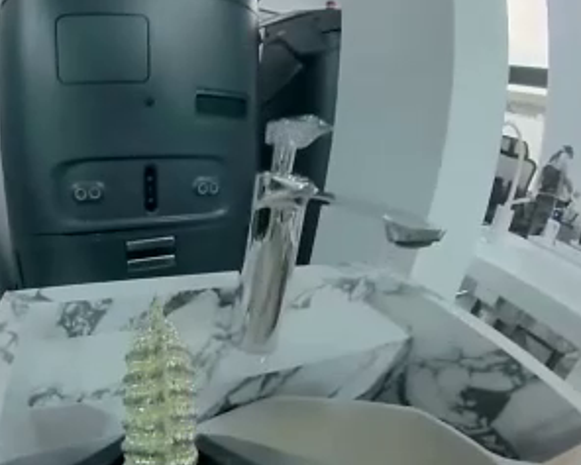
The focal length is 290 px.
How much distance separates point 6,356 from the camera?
0.371ft

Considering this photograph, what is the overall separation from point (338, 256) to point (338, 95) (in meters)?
0.322

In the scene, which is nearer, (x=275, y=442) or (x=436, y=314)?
(x=275, y=442)

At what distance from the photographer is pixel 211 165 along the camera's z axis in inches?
23.31

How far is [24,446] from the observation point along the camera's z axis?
0.316ft

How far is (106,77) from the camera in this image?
42.7 cm

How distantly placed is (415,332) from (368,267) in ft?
0.330

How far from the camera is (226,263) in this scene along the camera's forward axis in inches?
26.73

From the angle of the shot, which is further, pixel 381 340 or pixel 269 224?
pixel 381 340

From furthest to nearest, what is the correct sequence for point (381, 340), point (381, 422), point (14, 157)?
point (14, 157), point (381, 340), point (381, 422)

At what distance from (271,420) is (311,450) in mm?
42

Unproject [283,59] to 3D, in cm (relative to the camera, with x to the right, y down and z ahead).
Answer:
(0.9, -52.7, 91.4)

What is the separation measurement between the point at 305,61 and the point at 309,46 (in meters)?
0.045

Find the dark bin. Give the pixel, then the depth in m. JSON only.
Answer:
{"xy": [126, 87], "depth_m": 0.451}

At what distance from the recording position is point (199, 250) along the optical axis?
619 millimetres

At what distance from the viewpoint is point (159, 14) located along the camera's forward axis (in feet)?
1.495

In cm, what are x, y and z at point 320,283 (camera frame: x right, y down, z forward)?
(3.6, 5.7, 35.2)

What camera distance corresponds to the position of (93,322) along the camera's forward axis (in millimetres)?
208
